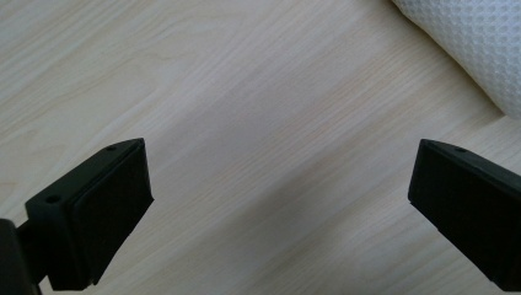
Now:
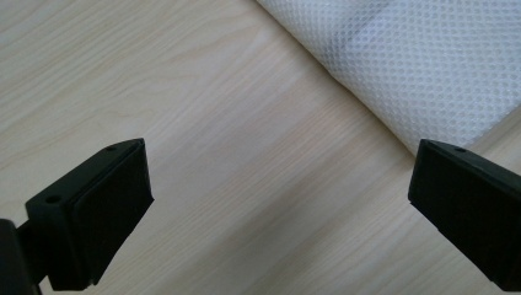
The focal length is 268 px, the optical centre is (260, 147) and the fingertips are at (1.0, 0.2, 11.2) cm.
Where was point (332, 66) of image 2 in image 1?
[403, 3]
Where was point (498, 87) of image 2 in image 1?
out of view
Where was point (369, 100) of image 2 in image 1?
[446, 44]
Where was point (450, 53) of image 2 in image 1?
out of view
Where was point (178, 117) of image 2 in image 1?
[223, 61]
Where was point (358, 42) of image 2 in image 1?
out of view
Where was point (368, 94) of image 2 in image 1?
[445, 37]
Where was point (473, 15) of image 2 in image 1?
out of view
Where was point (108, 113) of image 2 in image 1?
[148, 56]
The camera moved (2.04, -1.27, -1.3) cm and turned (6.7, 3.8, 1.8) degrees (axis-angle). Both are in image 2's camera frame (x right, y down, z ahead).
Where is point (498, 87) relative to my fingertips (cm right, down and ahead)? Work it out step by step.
In image 1: out of view, so can't triangulate
Depth: about 14.4 cm
Right of the camera = (x - centre x) * depth / focal length = (498 - 260) * 14.4 / 268 = 12.8 cm
Down from the camera = (y - centre y) * depth / focal length = (87 - 147) * 14.4 / 268 = -3.2 cm
Offset = (right, down, depth) - fingertips = (12.8, -3.2, 14.4) - (1.0, 0.2, 11.2) = (11.8, -3.4, 3.2) cm
Would closing now pinch that exact spot? no
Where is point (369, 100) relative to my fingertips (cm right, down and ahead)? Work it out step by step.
In image 1: (446, 44)
Lens distortion: small
Without the rotation = (446, 44) rotated by (-6.7, -3.8, -1.8) degrees = (412, 77)
Disparity in x = 412 - 369 = 43 px
Pixels from centre = 412 - 260 = 152 px
Depth = (focal length * move right - pixels from centre * move ahead) / disparity = (268 * 2.04 - 152 * (-1.3)) / 43 = (546.72 - (-197.6)) / 43 = 744.32 / 43 = 17.3 cm
Right of the camera = (x - centre x) * depth / focal length = (369 - 260) * 17.3 / 268 = 7.0 cm
Down from the camera = (y - centre y) * depth / focal length = (100 - 147) * 17.3 / 268 = -3.0 cm
Offset = (right, down, depth) - fingertips = (7.0, -3.0, 17.3) - (1.0, 0.2, 11.2) = (6.0, -3.2, 6.1) cm
Would closing now pinch that exact spot? no
